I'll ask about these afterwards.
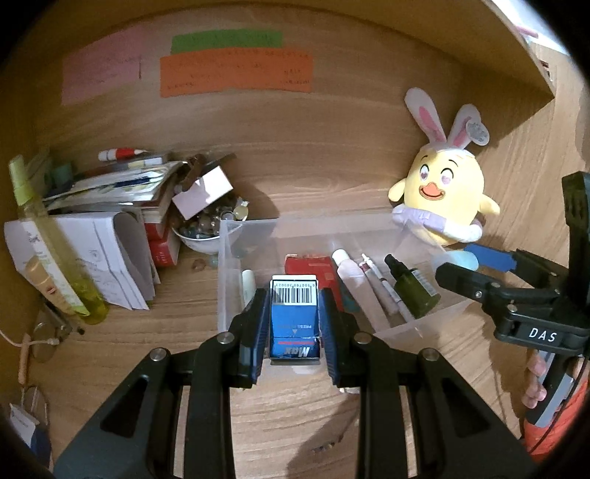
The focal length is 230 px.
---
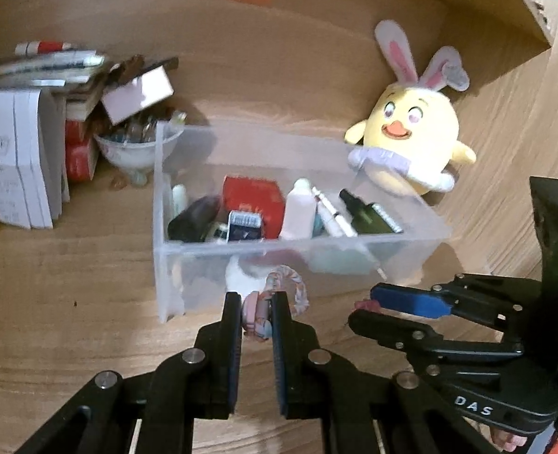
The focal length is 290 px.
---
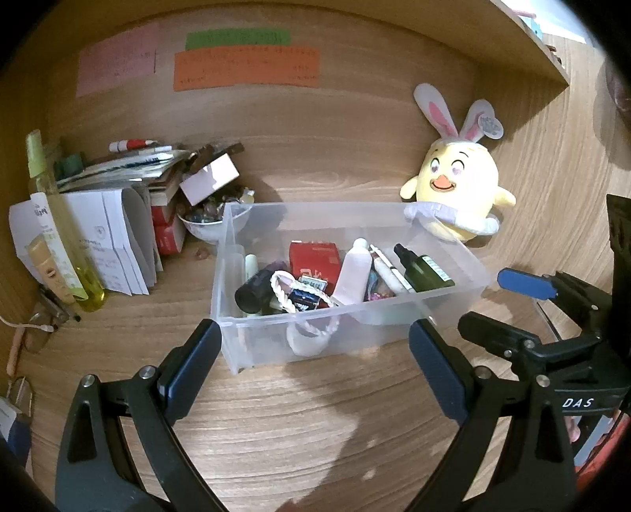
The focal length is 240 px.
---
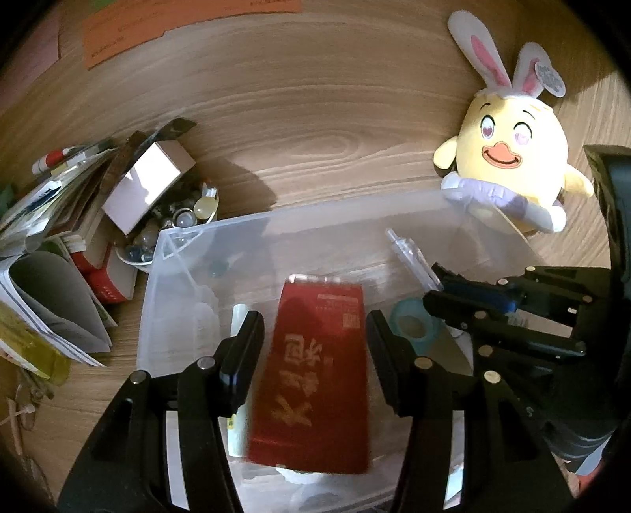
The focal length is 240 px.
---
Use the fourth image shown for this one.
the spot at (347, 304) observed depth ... 14.8 cm
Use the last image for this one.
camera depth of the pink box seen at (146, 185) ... 14.1 cm
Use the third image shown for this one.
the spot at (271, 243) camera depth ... 29.6 cm
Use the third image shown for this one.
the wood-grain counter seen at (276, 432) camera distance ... 14.6 cm
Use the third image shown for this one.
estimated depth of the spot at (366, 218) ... 30.9 cm
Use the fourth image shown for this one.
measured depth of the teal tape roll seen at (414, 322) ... 15.6 cm
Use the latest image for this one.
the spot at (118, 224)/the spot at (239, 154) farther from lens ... the spot at (239, 154)
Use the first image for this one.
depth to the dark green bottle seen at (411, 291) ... 24.1 cm
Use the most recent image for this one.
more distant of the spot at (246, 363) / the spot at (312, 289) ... the spot at (312, 289)
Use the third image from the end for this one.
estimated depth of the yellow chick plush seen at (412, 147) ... 35.5 cm
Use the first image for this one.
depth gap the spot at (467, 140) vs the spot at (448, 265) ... 15.2 cm
